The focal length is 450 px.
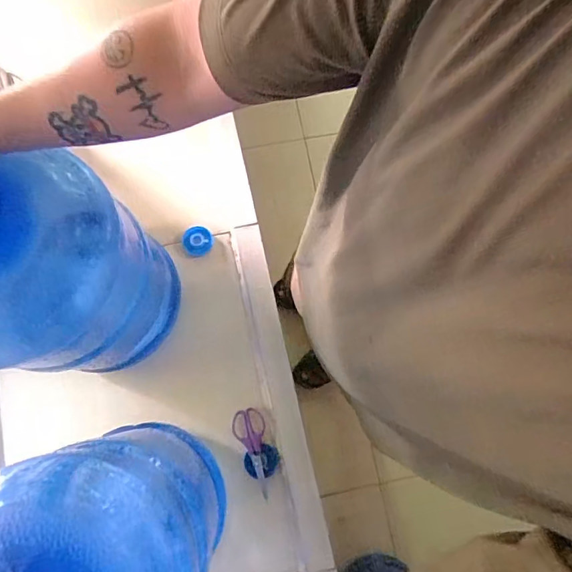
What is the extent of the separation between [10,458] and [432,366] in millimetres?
655

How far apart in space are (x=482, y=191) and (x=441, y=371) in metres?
0.124

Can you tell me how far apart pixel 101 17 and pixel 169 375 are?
0.822 m

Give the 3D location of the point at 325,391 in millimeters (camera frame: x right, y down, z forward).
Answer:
(127, 342, 1445)

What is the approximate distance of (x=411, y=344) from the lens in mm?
325

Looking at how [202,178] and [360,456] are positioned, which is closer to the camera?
[202,178]

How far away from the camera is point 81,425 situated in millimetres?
724

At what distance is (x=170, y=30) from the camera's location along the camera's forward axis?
1.089ft

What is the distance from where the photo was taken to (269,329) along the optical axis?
0.814 m

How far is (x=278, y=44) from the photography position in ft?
0.959

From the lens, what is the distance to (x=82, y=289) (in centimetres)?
48.3

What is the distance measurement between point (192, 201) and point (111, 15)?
1.784 feet

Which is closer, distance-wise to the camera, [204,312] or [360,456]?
[204,312]

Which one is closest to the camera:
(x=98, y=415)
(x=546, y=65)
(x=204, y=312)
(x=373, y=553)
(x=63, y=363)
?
(x=546, y=65)

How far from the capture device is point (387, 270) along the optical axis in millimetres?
332

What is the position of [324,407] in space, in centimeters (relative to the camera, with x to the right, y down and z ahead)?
(12.4, 39.1, 143.5)

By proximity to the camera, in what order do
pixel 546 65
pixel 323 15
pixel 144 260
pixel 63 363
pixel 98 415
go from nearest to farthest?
1. pixel 546 65
2. pixel 323 15
3. pixel 63 363
4. pixel 144 260
5. pixel 98 415

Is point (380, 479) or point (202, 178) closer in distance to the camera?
point (202, 178)

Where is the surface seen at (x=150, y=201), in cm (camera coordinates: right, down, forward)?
(-24.2, -15.1, 79.3)

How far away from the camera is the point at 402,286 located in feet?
1.044

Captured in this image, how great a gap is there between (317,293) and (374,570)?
1019 millimetres

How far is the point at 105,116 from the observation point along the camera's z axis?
1.204 ft

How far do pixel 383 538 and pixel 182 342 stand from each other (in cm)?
87.8
